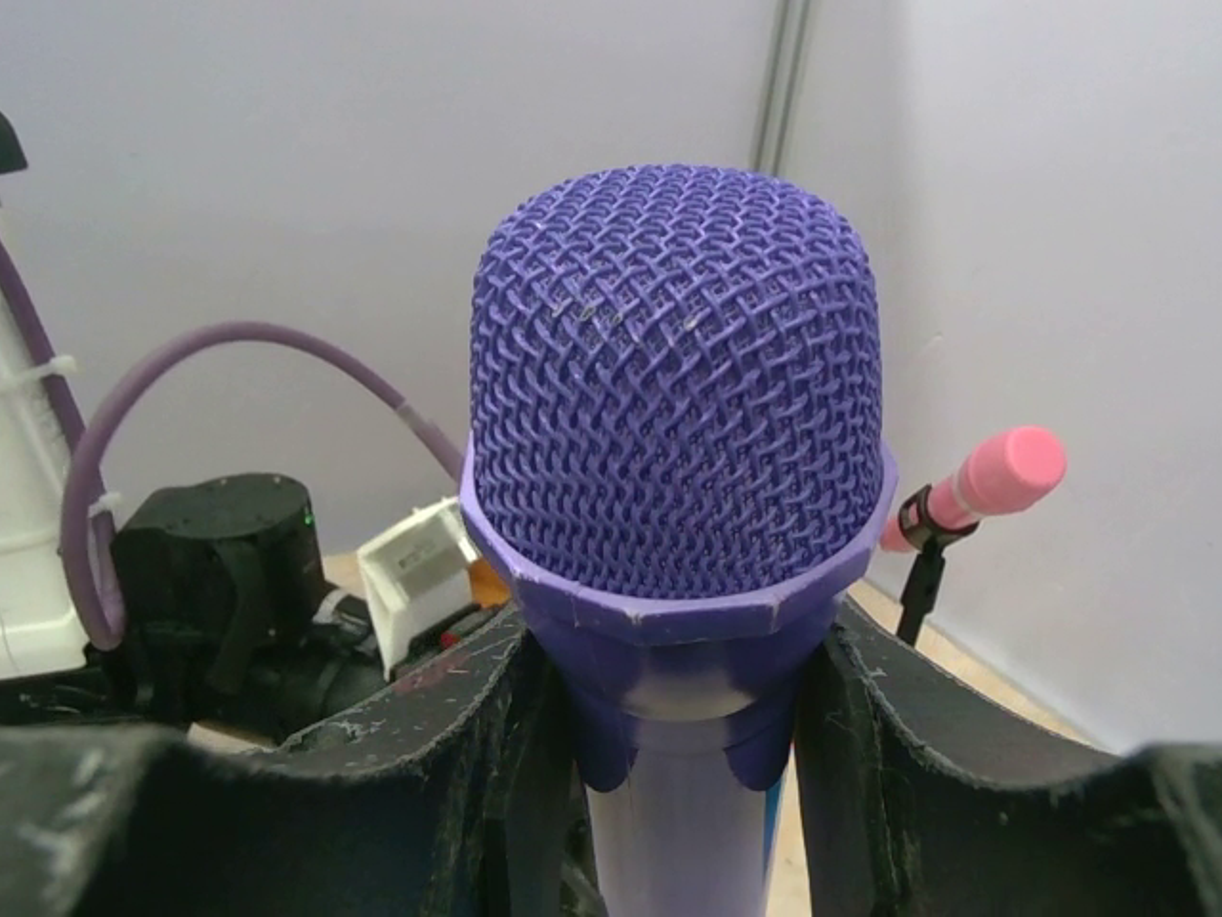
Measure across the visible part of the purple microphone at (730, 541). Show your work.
Actual size ≈ 4.1 cm
Edges: (476, 541), (875, 541)
Size in the image = 875 - 476 = 399 px
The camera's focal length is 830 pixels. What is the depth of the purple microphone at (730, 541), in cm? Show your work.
Distance = focal length * actual size / size in the image = 830 * 4.1 / 399 = 8.5 cm
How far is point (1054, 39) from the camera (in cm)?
66.6
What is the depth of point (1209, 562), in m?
0.629
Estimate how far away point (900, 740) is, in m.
0.075
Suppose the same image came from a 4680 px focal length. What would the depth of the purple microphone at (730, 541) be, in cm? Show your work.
Distance = focal length * actual size / size in the image = 4680 * 4.1 / 399 = 48.1 cm
